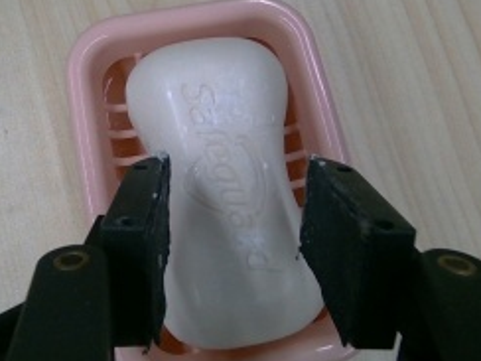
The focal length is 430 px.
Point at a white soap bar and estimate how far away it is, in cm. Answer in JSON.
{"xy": [221, 166], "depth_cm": 12.1}
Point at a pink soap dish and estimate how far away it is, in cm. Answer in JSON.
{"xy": [91, 99], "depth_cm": 13.7}
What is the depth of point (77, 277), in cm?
6.4
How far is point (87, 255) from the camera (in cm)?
6.9
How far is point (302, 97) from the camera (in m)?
0.15
